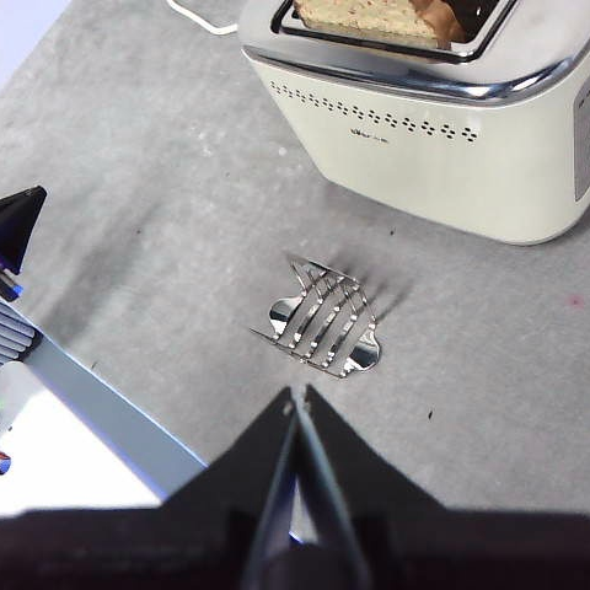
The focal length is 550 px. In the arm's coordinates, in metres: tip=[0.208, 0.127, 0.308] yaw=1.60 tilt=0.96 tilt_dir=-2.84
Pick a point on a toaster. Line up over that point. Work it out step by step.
Toaster: pixel (492, 135)
Going straight down, the gripper lands at: (460, 558)
Error right in the picture: about 0.064 m
Error up in the picture: about 0.199 m
Picture right, in the arm's axes = (cos(yaw), sin(yaw)) = (cos(1.60), sin(1.60)) = (-0.029, 1.000)
Picture up, in the arm's axes = (-sin(yaw), cos(yaw)) = (-1.000, -0.029)
Move = error right * picture right + error up * picture up = 0.064 * (-0.029, 1.000) + 0.199 * (-1.000, -0.029) = (-0.201, 0.058) m
Goal = tip + move = (0.208, 0.127) + (-0.201, 0.058) = (0.007, 0.185) m
Distance to move = sqrt((-0.201)^2 + 0.058^2) = 0.209 m
Lined up before the move (within 0.02 m)? 0.209 >= 0.02, so no
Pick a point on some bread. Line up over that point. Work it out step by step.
Bread: pixel (416, 23)
Going straight down, the gripper lands at: (460, 558)
Error right in the picture: about 0.034 m, ignoring height (the point only appears left of the landing spot because of the viewpoint)
Error up in the picture: about 0.252 m
Picture right, in the arm's axes = (cos(yaw), sin(yaw)) = (cos(1.60), sin(1.60)) = (-0.029, 1.000)
Picture up, in the arm's axes = (-sin(yaw), cos(yaw)) = (-1.000, -0.029)
Move = error right * picture right + error up * picture up = 0.034 * (-0.029, 1.000) + 0.252 * (-1.000, -0.029) = (-0.253, 0.027) m
Goal = tip + move = (0.208, 0.127) + (-0.253, 0.027) = (-0.045, 0.154) m
Distance to move = sqrt((-0.253)^2 + 0.027^2) = 0.254 m
Lined up before the move (within 0.02 m)? 0.254 >= 0.02, so no
